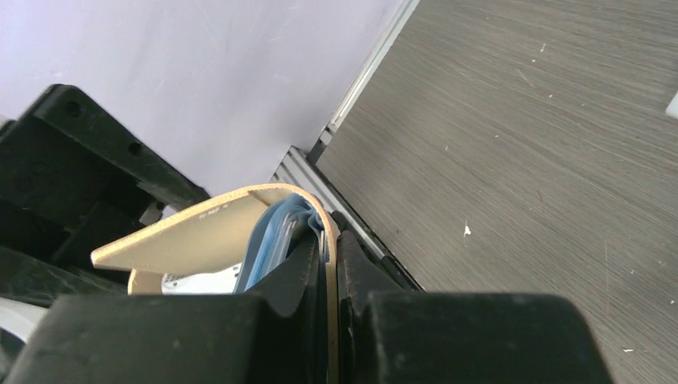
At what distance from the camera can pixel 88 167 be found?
0.180 meters

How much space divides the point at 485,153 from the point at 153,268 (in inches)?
16.12

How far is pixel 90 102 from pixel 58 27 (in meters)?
0.404

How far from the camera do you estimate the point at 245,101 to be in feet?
2.080

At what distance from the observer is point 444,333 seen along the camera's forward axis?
0.105 feet

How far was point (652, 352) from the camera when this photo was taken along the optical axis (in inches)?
11.96

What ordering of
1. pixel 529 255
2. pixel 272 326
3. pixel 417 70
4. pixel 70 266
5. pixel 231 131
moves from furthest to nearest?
1. pixel 231 131
2. pixel 417 70
3. pixel 529 255
4. pixel 70 266
5. pixel 272 326

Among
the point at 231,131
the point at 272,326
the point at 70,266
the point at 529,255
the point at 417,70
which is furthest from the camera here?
the point at 231,131

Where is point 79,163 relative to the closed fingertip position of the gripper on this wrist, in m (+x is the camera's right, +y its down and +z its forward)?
(-0.129, -0.035, 0.027)

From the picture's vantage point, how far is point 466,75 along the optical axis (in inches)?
19.26

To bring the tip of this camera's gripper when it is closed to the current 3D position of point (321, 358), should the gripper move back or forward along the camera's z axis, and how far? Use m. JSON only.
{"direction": "back", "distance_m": 0.063}

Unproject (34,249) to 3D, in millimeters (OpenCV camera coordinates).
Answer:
(-147, 26, 168)

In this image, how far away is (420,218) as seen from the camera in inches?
19.43

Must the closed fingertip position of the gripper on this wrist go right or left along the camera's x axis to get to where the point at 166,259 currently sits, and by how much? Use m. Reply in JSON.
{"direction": "left", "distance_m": 0.075}

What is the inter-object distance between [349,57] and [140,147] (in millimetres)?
580

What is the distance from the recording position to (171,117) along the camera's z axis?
58.5 cm

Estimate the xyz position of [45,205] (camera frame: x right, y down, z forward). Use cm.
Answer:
(-14.3, 0.4, 16.9)

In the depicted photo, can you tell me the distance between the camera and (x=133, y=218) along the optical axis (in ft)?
0.667

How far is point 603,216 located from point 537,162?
0.287 ft

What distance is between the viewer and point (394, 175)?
0.541 metres

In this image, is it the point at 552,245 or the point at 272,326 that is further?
the point at 552,245

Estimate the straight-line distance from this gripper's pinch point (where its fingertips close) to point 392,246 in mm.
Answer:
383

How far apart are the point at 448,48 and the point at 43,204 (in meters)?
0.524

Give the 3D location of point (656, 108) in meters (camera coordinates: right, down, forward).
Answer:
(0.316, -0.086, 0.336)

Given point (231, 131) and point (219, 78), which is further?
point (231, 131)

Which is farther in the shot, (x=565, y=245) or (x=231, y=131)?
(x=231, y=131)

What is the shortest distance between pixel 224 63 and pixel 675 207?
607 millimetres
